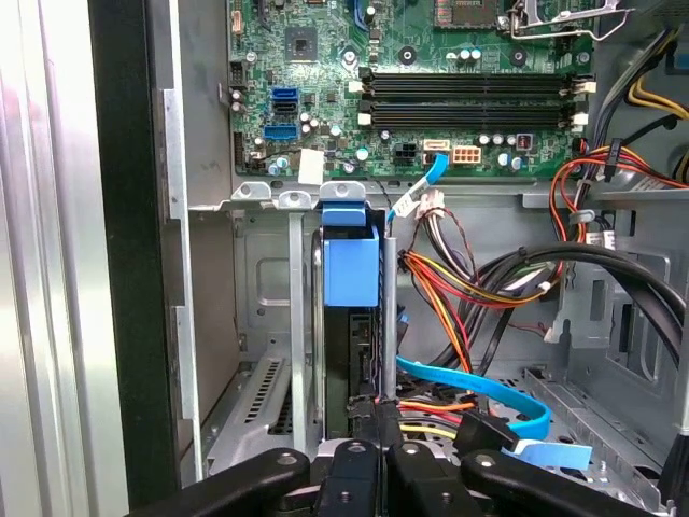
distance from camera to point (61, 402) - 13.4 inches
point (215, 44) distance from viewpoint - 10.5 inches
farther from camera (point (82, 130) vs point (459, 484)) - Point (82, 130)
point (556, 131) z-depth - 11.6 inches
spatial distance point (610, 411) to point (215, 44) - 13.5 inches
